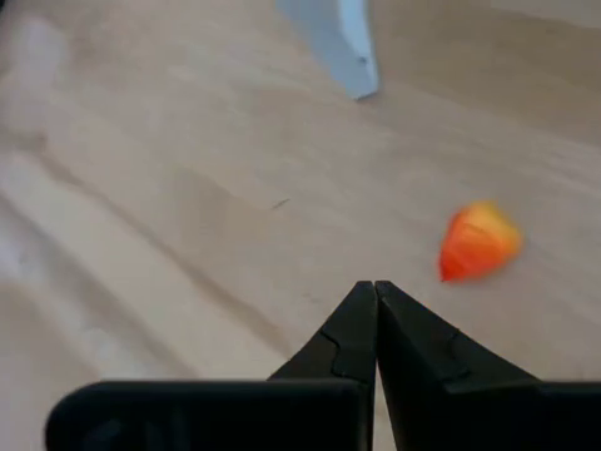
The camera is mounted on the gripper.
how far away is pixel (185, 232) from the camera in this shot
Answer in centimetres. Around 25.0 centimetres.
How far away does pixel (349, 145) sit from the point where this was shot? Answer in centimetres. About 20.7 centimetres.
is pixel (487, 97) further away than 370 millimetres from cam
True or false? false
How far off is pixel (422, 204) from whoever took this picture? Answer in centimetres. I'd say 18.4 centimetres.
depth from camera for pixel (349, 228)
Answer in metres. The depth is 0.199 metres.
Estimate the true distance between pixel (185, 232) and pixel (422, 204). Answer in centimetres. 14.2 centimetres
